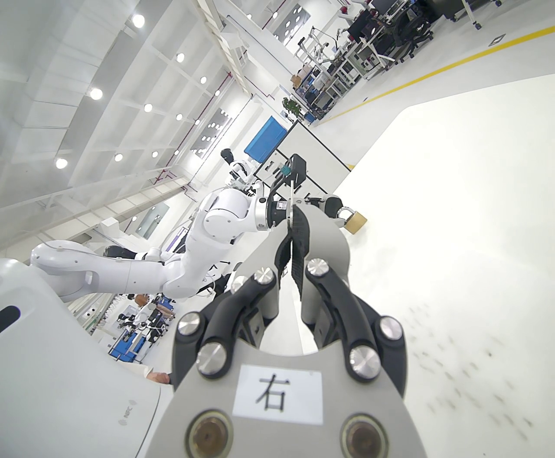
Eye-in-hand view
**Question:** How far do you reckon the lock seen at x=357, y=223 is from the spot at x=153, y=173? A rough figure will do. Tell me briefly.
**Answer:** Just about 6.66 m.

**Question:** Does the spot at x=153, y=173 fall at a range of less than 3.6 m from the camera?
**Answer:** No.

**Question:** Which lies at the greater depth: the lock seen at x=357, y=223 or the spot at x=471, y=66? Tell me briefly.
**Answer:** Probably the spot at x=471, y=66.

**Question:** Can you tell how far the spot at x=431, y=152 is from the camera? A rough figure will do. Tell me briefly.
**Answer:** Estimated at 0.39 m.

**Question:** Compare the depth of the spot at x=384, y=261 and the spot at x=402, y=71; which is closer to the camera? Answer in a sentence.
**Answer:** The spot at x=384, y=261 sits closer.

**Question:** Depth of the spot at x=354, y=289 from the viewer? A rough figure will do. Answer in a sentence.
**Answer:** I'd say 0.35 m.

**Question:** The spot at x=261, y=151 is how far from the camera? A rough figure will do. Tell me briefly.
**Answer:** Roughly 2.43 m from the viewpoint.

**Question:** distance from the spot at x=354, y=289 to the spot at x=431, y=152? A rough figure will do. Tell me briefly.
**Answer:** 0.30 m or so.

